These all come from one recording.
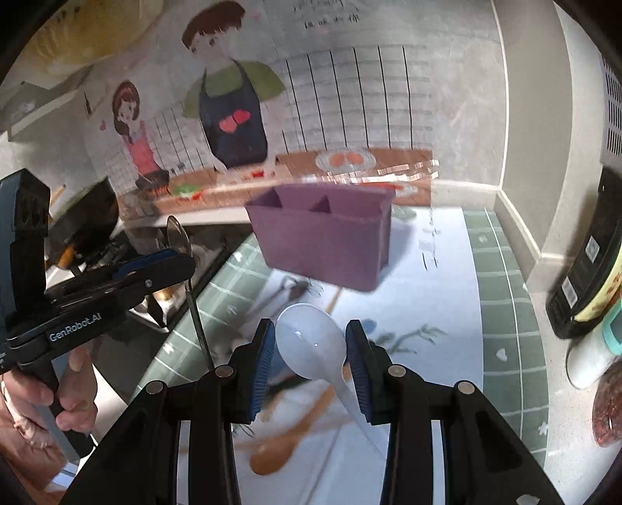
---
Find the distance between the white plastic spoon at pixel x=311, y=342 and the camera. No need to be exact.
14 cm, roughly.
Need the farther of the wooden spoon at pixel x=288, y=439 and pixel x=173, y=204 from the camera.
Pixel x=173, y=204 is the more distant one.
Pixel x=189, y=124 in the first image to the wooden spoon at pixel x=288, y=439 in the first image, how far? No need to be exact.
They're about 63 cm apart.
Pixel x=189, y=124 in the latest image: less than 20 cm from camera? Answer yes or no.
No.
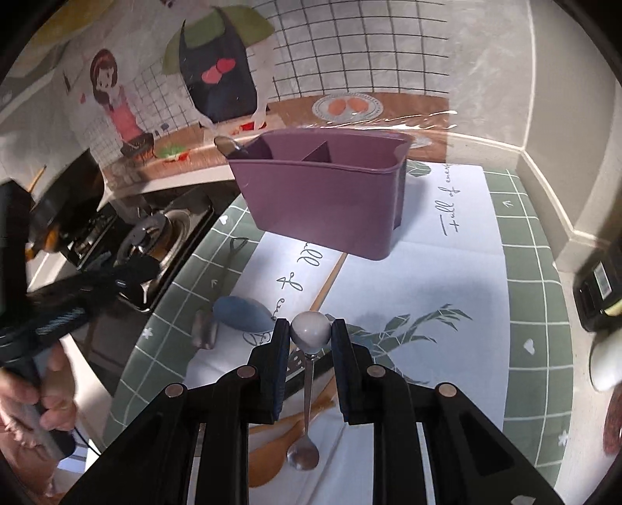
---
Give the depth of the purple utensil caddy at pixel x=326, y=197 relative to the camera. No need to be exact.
I'd estimate 21 cm.
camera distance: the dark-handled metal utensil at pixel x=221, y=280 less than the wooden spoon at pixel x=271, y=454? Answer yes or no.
No.
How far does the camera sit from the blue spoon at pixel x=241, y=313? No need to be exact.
I'd estimate 22 cm.
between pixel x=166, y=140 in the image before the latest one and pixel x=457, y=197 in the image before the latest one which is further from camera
I think pixel x=166, y=140 in the image before the latest one.
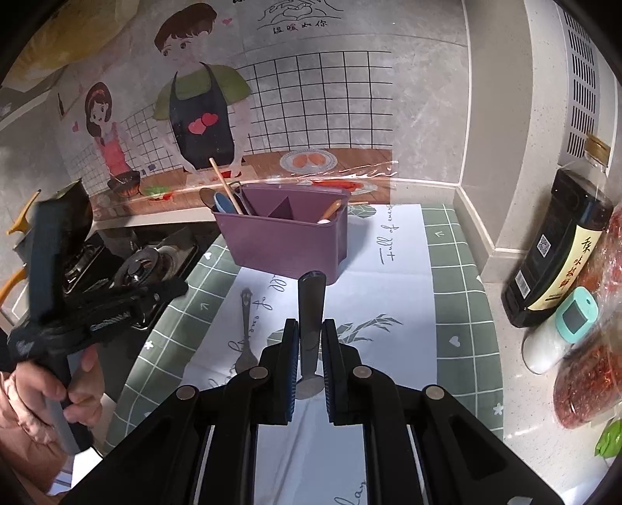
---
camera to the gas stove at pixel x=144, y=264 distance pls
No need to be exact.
Its depth is about 38 cm.
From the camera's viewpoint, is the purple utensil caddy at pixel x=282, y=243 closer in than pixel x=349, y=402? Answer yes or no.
No.
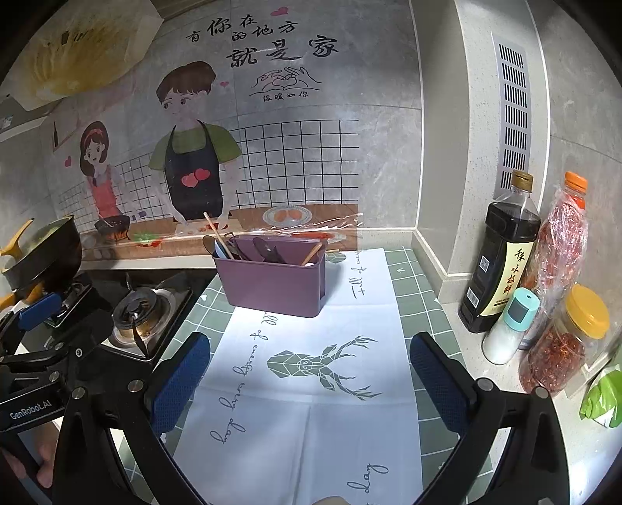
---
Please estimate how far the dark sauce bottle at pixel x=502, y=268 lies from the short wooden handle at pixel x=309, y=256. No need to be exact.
Looks like 30 cm.
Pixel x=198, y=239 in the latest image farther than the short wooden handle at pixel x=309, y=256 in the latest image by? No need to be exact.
Looks like 22 cm.
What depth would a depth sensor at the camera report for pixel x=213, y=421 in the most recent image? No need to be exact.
I'd say 24 cm.
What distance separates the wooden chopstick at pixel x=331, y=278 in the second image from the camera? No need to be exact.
I'd say 25 cm.
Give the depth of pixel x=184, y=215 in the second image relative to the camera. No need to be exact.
Maybe 38 cm.
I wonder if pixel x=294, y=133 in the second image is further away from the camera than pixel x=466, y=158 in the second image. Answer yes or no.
No.
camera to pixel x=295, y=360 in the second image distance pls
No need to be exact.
About 20 cm from the camera.
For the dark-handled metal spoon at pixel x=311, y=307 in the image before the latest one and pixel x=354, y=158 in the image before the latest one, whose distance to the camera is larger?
I'd go with pixel x=354, y=158 in the image before the latest one.
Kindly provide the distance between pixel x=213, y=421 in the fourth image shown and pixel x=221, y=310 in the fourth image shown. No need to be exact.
About 22 cm.
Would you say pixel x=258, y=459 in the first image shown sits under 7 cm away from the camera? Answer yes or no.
No.
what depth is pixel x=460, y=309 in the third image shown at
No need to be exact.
Roughly 27 cm.
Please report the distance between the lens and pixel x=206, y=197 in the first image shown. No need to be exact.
Roughly 59 cm from the viewpoint.
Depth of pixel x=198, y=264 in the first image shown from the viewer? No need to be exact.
It's 41 cm away.
